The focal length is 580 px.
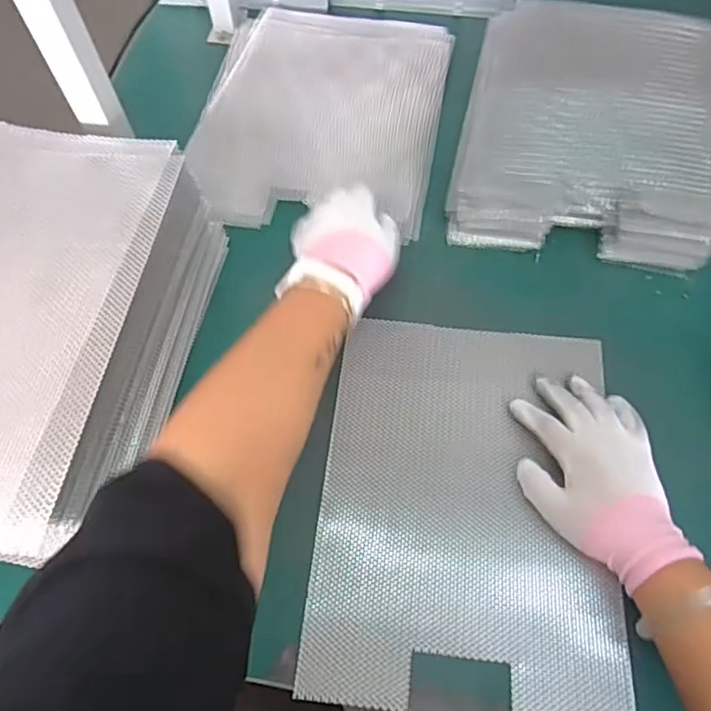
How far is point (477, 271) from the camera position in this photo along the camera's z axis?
2.030 feet

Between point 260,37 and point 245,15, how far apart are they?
0.087 m

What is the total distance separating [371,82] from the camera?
2.380ft

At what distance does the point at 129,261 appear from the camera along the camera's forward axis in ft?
1.494

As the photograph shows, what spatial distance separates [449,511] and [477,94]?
494 millimetres

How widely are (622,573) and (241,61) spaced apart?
27.88 inches

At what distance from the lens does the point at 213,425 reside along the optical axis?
0.349 metres

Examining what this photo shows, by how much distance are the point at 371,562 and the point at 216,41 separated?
709mm

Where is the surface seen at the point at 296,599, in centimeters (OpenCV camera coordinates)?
(-4.6, 19.3, 46.3)

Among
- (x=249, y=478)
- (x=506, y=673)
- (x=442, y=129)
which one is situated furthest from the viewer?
(x=442, y=129)

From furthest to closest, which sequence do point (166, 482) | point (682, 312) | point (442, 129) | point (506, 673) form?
point (442, 129) → point (682, 312) → point (506, 673) → point (166, 482)

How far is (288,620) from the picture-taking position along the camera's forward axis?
17.92 inches

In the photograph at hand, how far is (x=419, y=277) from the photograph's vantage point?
0.608 meters

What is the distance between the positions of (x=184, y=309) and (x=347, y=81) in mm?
368

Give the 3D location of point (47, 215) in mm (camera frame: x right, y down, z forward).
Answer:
(-258, -117, 495)

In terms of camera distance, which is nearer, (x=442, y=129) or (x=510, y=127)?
(x=510, y=127)

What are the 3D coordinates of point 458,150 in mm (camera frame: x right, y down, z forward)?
(117, -234, 661)

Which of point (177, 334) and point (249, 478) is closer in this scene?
point (249, 478)

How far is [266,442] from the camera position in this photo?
0.369m

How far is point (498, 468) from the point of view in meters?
0.514

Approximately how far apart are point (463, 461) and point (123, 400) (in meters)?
0.295

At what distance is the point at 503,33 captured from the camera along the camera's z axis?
705mm
